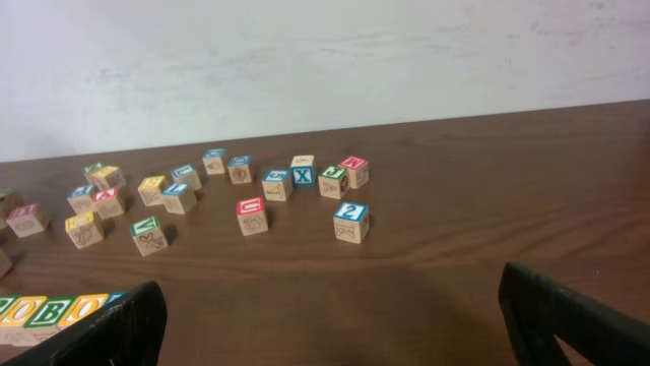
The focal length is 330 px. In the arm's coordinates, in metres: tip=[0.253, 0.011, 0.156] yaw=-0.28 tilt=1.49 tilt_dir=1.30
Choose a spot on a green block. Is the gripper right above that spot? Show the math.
Green block: at (143, 227)
Spot straight below the gripper: below the image
Error right in the image ≈ -0.219 m
Error up in the image ≈ 0.230 m
Image right, in the arm's axes = (cos(yaw), sin(yaw)) = (cos(-0.28), sin(-0.28)) = (0.961, -0.276)
Image up, in the arm's axes = (-sin(yaw), cos(yaw)) = (0.276, 0.961)
Move = error right × image right + error up × image up = -0.219 × (0.961, -0.276) + 0.230 × (0.276, 0.961) = (-0.147, 0.281) m
Target = tip + move = (0.253, 0.011) + (-0.147, 0.281) = (0.106, 0.292) m
Distance to move = √((-0.147)² + 0.281²) = 0.317 m
Lined up (within 0.02 m)? 0.317 ≥ 0.02, so no
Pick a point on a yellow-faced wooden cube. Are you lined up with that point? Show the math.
Yellow-faced wooden cube: at (154, 183)
Spot straight below the gripper: below the image
Error right in the image ≈ -0.251 m
Error up in the image ≈ 0.330 m
Image right, in the arm's axes = (cos(yaw), sin(yaw)) = (cos(-0.28), sin(-0.28)) = (0.961, -0.276)
Image up, in the arm's axes = (-sin(yaw), cos(yaw)) = (0.276, 0.961)
Move = error right × image right + error up × image up = -0.251 × (0.961, -0.276) + 0.330 × (0.276, 0.961) = (-0.150, 0.386) m
Target = tip + move = (0.253, 0.011) + (-0.150, 0.386) = (0.103, 0.397) m
Distance to move = √((-0.150)² + 0.386²) = 0.414 m
Lined up (within 0.02 m)? 0.414 ≥ 0.02, so no
